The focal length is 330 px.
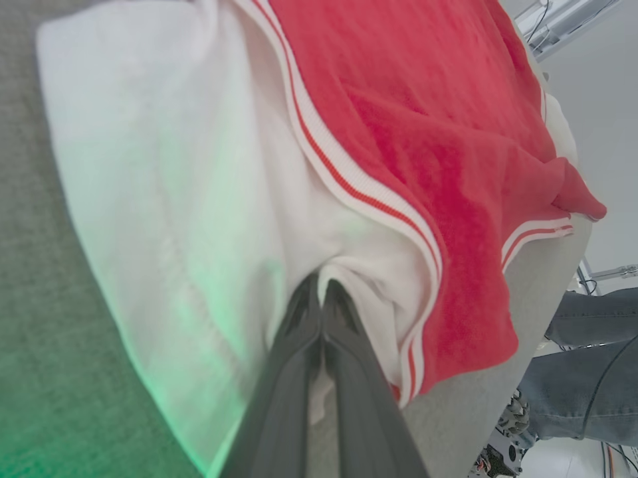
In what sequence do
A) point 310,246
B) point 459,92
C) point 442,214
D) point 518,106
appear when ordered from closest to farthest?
point 310,246
point 442,214
point 459,92
point 518,106

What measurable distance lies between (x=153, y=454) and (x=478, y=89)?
0.239 m

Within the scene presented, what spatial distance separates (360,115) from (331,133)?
0.077 feet

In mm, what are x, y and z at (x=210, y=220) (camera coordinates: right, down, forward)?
(-27, -5, 83)

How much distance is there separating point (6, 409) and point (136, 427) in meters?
0.024

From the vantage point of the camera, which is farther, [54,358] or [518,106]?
[518,106]

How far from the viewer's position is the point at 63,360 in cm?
6.4

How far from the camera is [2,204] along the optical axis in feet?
0.201

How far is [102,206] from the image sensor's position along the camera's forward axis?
0.225 ft

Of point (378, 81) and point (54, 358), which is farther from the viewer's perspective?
point (378, 81)

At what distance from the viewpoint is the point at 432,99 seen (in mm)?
163

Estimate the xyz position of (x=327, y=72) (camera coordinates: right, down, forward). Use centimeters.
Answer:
(0.3, -6.1, 11.9)

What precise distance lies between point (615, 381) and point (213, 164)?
72.4 cm

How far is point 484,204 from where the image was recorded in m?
0.149

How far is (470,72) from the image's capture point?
204mm

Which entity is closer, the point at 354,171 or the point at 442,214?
the point at 354,171

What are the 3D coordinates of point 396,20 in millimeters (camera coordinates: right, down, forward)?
(40, -113, 164)

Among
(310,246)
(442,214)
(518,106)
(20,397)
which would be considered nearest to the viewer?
(20,397)

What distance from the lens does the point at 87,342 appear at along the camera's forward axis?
0.067m

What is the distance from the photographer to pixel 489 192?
0.160 meters

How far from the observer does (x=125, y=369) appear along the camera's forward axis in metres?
0.071

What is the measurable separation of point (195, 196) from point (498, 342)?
0.453 ft
